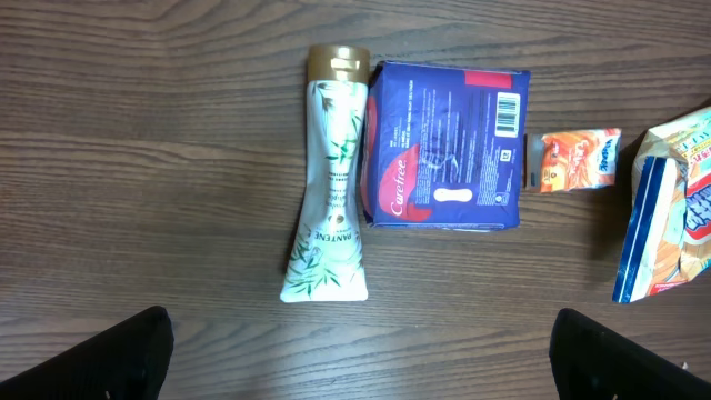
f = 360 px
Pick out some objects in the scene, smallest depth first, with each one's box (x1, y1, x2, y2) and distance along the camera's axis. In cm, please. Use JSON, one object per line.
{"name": "purple Carefree package", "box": [361, 61, 530, 231], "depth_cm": 26.7}
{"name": "white Pantene tube", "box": [281, 46, 370, 302], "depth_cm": 29.0}
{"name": "snack bag", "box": [613, 108, 711, 303], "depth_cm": 29.2}
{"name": "snack bag", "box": [527, 129, 621, 192], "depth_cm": 30.9}

